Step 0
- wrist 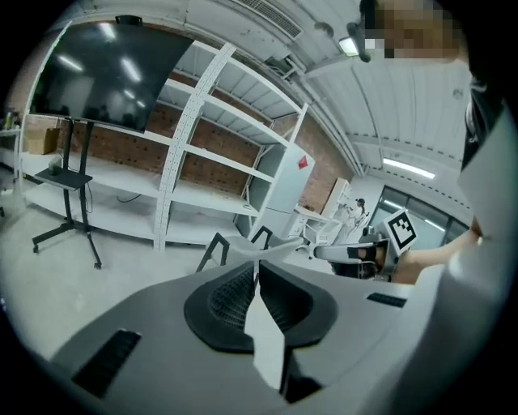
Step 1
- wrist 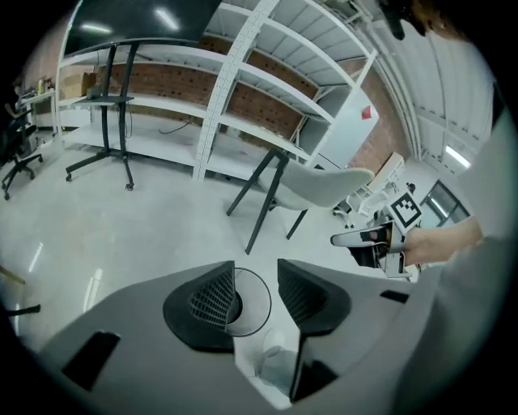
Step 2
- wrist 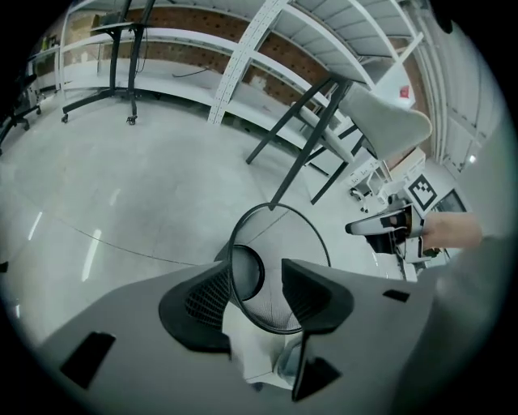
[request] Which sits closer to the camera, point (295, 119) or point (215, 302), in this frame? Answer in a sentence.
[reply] It looks like point (215, 302) is nearer.
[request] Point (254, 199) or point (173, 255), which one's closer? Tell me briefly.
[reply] Point (173, 255), by the look of it.
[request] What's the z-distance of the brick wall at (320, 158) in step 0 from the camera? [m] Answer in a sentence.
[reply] The camera is 2.48m from the brick wall at (320, 158) in step 0.
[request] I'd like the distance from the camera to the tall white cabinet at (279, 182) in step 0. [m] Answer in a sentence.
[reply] It's roughly 1.38m from the lens.
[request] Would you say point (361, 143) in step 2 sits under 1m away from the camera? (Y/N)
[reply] Y
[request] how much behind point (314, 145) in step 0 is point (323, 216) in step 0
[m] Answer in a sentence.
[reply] Point (323, 216) in step 0 is 0.98m farther back.
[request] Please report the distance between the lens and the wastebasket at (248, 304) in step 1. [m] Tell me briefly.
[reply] 0.54m.
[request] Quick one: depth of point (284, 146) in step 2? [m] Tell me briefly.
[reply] Close to 1.27m.
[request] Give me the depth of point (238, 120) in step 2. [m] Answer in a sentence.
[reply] That's 1.10m.
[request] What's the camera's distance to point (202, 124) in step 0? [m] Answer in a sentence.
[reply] The camera is 1.24m from point (202, 124) in step 0.
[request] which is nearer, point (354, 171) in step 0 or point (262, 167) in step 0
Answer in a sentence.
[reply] Point (262, 167) in step 0 is the nearer one.
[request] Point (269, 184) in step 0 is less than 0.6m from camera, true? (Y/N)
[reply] N
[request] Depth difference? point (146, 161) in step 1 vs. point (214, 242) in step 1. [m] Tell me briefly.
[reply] Something like 0.21m.
